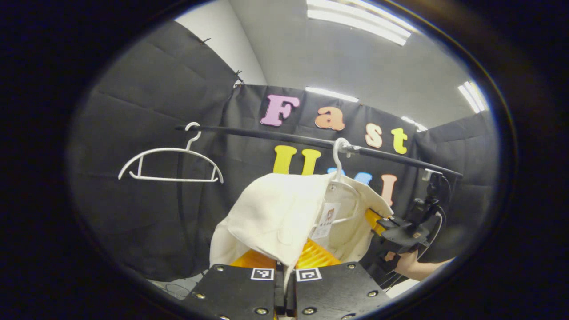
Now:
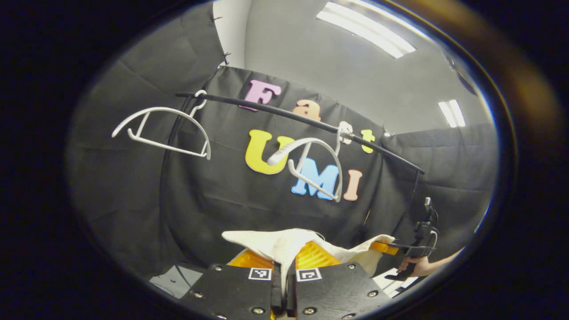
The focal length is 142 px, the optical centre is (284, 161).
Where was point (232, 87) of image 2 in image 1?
[252, 105]
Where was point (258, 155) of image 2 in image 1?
[285, 170]
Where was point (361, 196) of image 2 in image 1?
[397, 201]
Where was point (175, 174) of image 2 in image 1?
[208, 191]
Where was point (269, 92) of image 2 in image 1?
[288, 105]
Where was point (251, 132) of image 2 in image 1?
[277, 148]
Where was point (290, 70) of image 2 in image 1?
[311, 76]
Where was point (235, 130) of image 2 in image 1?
[261, 148]
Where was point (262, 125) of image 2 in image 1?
[286, 139]
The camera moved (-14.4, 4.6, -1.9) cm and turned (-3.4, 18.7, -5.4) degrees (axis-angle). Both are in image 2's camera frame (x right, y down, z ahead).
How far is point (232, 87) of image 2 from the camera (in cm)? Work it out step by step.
In image 1: (252, 105)
Lens distortion: too large to triangulate
Depth by eye ≈ 99.6 cm
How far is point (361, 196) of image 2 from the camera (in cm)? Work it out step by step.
In image 1: (397, 201)
Lens distortion: too large to triangulate
Depth by eye ≈ 123.6 cm
